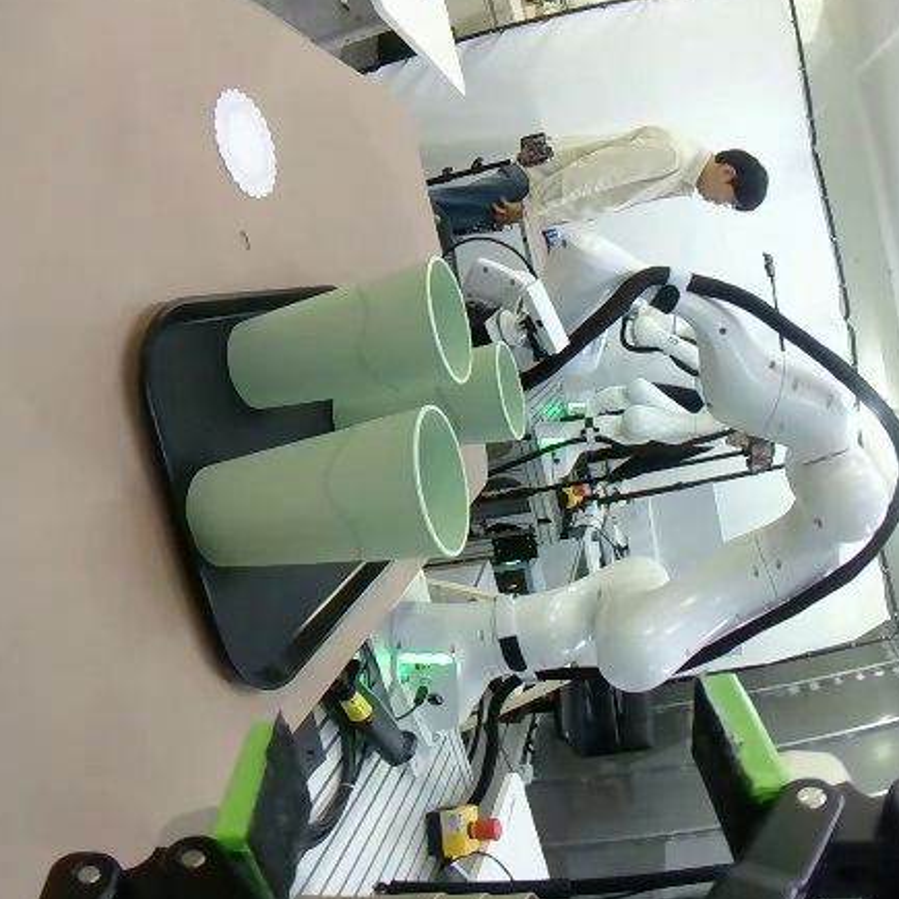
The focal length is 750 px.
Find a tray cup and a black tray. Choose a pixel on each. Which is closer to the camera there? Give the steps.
Tray cup: at (375, 488), depth: about 38.1 cm
Black tray: at (269, 616), depth: about 49.4 cm
Comparison: 38.1 < 49.4
Closer to the camera: tray cup
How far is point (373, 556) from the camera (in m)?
0.406
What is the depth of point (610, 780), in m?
2.850
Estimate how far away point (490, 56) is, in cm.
292.3
